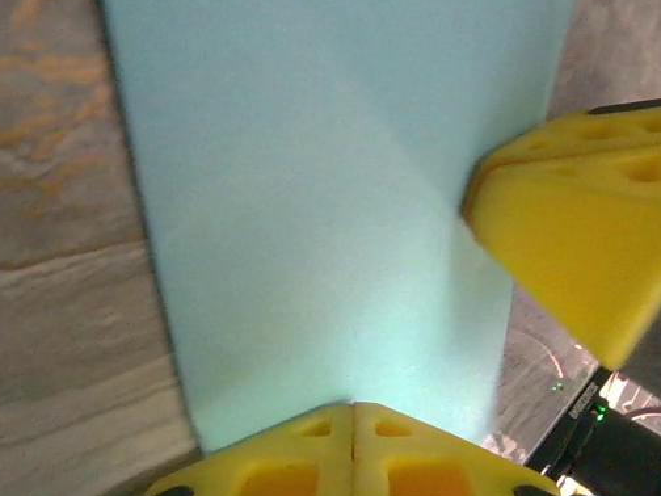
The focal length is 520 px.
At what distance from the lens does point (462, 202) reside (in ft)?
0.35

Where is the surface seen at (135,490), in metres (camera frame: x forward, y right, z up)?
(0.070, -0.026, -0.033)

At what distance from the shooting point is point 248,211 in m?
0.06

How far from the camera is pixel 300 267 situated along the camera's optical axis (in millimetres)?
76

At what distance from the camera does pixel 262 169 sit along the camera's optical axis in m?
0.06

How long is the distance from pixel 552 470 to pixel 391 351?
333mm

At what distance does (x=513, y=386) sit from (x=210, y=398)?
16.6 centimetres

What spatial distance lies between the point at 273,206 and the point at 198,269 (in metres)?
0.01

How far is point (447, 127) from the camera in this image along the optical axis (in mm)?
89

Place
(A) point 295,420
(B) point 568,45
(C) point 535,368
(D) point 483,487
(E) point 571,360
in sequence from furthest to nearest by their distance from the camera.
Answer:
(E) point 571,360, (C) point 535,368, (B) point 568,45, (A) point 295,420, (D) point 483,487

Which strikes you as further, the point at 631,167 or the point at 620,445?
the point at 620,445

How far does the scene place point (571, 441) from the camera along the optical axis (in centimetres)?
36.6

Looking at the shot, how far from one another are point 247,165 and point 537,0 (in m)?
0.07

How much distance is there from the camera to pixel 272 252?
0.230 ft

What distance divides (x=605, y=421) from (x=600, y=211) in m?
0.35

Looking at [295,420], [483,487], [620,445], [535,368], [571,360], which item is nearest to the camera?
[483,487]

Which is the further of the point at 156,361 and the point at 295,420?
the point at 295,420

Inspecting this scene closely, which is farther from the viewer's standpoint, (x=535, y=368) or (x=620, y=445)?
(x=620, y=445)

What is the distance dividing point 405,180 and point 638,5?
0.329ft

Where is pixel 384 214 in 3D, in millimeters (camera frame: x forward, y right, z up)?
(86, 9, 6)

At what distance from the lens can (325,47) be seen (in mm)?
62

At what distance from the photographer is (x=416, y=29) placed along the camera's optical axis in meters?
0.07

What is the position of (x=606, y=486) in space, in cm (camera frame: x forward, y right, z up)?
(35.3, 19.2, -16.5)
